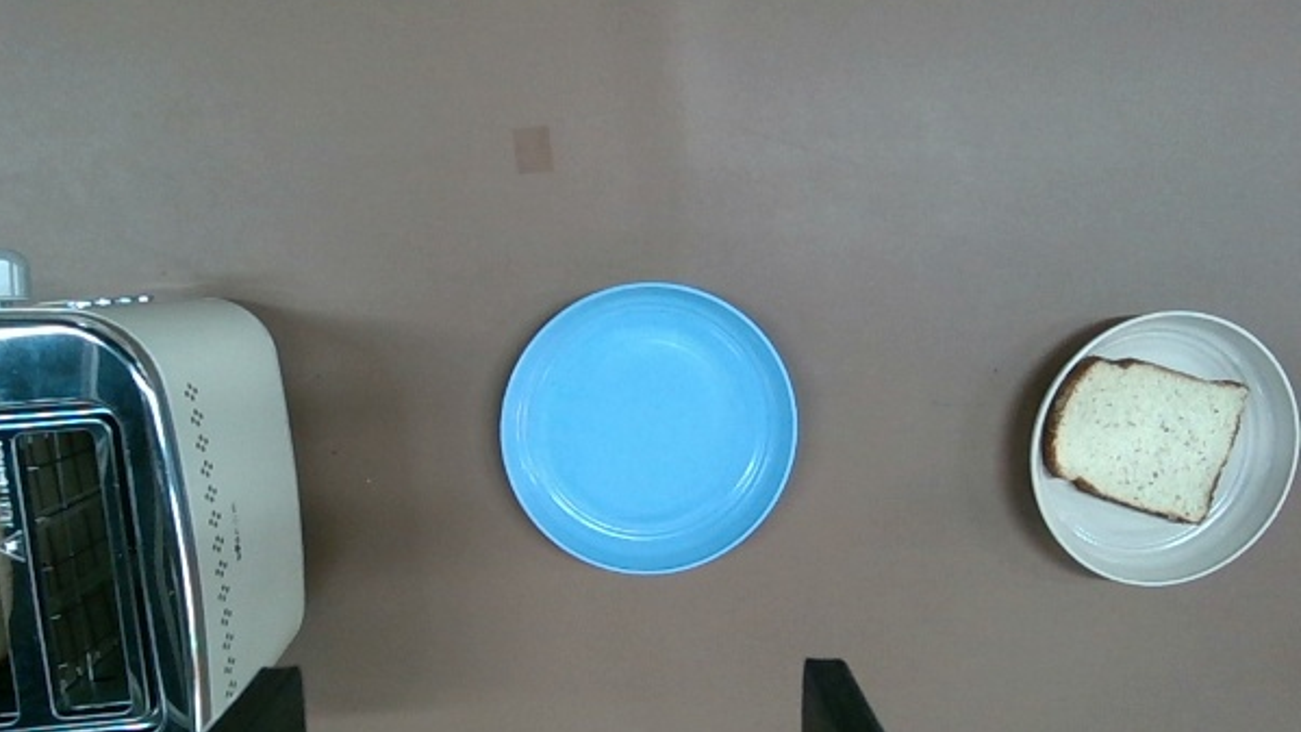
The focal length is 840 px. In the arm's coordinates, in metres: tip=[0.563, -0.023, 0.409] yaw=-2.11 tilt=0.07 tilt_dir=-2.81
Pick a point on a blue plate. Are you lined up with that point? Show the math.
Blue plate: pixel (650, 426)
Going straight down, the gripper lands at: (566, 376)
Offset right in the picture ~ 0.056 m
Offset up in the picture ~ -0.037 m
Picture right, in the arm's axes = (cos(yaw), sin(yaw)) = (cos(-2.11), sin(-2.11)) = (-0.513, -0.858)
Picture up, in the arm's axes = (-sin(yaw), cos(yaw)) = (0.858, -0.513)
Move = offset right * picture right + offset up * picture up = 0.056 * (-0.513, -0.858) + (-0.037) * (0.858, -0.513) = (-0.060, -0.029) m
Goal = tip + move = (0.563, -0.023) + (-0.060, -0.029) = (0.503, -0.052) m
Length of the move = sqrt((-0.060)**2 + (-0.029)**2) = 0.067 m
Lined up (within 0.02 m)? 0.067 >= 0.02, so no
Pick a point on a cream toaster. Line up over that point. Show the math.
Cream toaster: pixel (218, 485)
Going straight down, the gripper lands at: (566, 376)
Offset right in the picture ~ -0.180 m
Offset up in the picture ~ -0.033 m
Picture right, in the arm's axes = (cos(yaw), sin(yaw)) = (cos(-2.11), sin(-2.11)) = (-0.513, -0.858)
Picture up, in the arm's axes = (-sin(yaw), cos(yaw)) = (0.858, -0.513)
Move = offset right * picture right + offset up * picture up = -0.180 * (-0.513, -0.858) + (-0.033) * (0.858, -0.513) = (0.064, 0.171) m
Goal = tip + move = (0.563, -0.023) + (0.064, 0.171) = (0.627, 0.148) m
Length of the move = sqrt(0.064**2 + 0.171**2) = 0.183 m
Already lined up (within 0.02 m)? 0.183 >= 0.02, so no
